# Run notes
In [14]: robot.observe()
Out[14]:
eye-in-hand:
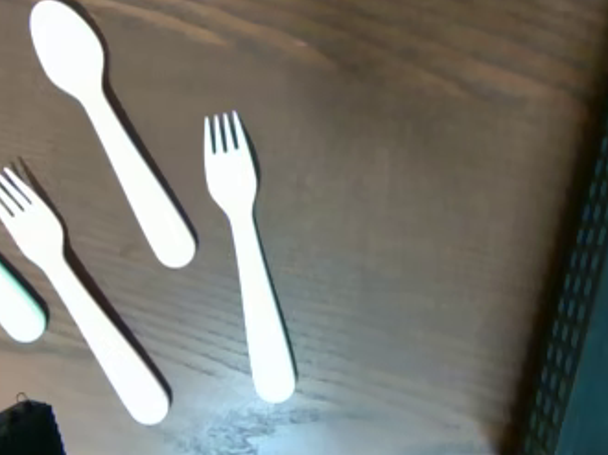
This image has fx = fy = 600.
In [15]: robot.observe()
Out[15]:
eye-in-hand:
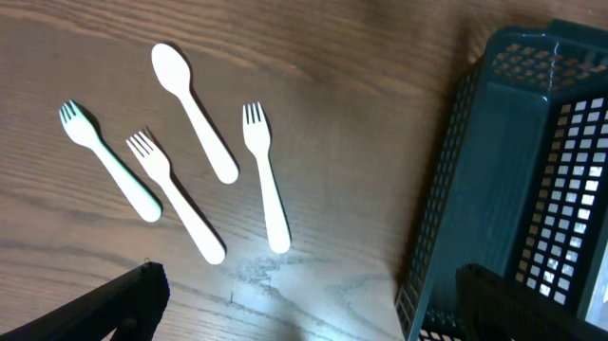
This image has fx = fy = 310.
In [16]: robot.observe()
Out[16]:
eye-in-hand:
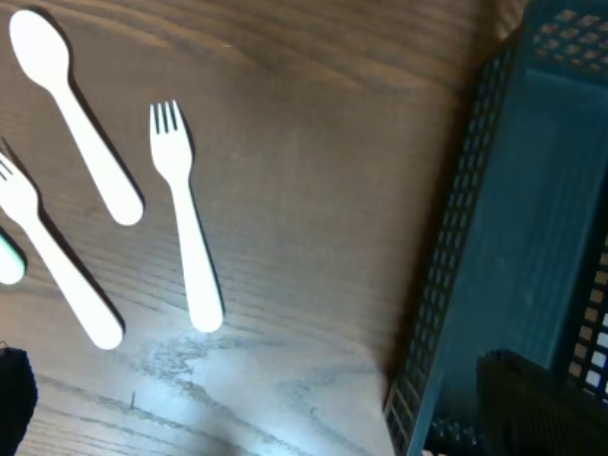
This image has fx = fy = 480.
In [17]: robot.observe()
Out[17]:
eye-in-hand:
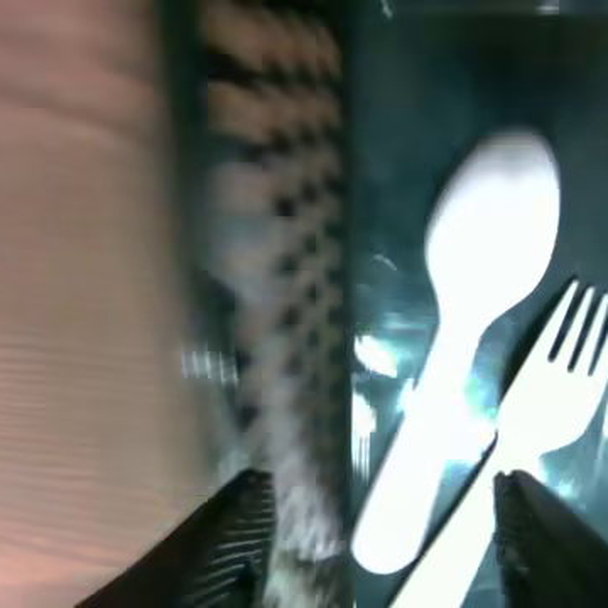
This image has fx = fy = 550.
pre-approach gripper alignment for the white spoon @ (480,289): 32 millimeters to the right, 4 millimeters up
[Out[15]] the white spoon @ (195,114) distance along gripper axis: 247 millimeters
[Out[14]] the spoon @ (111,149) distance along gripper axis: 242 millimeters
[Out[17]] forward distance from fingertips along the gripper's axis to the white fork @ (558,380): 74 millimeters
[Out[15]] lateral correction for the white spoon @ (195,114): 117 millimeters to the left
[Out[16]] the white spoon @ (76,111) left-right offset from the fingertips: 117 millimeters to the left
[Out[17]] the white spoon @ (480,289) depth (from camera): 165 millimeters
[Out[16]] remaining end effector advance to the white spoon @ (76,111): 249 millimeters
